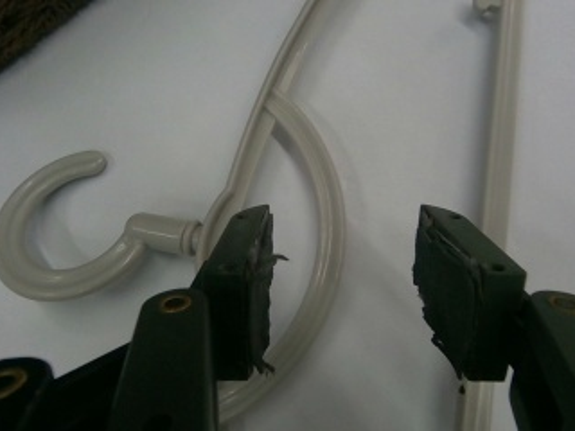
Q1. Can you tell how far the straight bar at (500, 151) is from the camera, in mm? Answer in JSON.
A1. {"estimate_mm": 141}

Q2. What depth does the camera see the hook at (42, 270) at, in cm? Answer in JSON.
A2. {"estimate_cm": 15.4}

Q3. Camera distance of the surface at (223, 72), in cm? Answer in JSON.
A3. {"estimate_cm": 16.5}

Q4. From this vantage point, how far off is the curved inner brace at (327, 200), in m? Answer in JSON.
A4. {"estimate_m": 0.146}

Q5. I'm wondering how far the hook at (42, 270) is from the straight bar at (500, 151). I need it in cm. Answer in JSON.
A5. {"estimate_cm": 17.9}

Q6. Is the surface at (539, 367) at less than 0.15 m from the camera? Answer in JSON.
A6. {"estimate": true}

